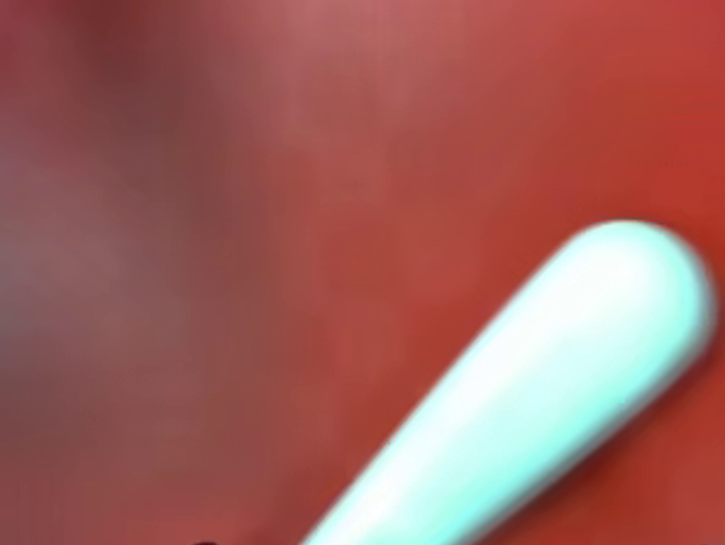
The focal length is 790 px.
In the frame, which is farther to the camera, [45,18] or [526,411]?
[45,18]

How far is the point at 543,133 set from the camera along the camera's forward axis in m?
0.110

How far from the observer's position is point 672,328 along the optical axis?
4.09 inches

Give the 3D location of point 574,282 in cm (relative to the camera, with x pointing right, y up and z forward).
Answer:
(3.0, -0.1, 10.8)

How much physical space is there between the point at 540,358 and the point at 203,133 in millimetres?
63

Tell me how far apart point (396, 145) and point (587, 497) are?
2.34 inches

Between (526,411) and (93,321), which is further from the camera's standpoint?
(93,321)

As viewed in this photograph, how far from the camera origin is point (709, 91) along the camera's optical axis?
102mm

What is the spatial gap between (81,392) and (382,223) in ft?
0.206

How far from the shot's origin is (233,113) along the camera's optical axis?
0.416 feet

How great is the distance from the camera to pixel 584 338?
10.8 centimetres

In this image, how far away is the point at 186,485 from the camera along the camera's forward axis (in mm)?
138

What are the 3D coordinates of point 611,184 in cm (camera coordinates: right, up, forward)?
(3.5, 1.2, 10.8)

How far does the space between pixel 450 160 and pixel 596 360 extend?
0.117ft

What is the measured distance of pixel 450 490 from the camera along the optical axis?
0.119 m

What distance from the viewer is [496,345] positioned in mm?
114

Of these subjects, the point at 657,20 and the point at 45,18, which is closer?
the point at 657,20

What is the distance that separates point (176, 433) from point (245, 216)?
0.129ft

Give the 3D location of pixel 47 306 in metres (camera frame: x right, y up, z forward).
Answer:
(-0.053, -0.006, 0.143)

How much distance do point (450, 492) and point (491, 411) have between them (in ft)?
0.048

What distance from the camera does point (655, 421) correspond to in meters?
0.109
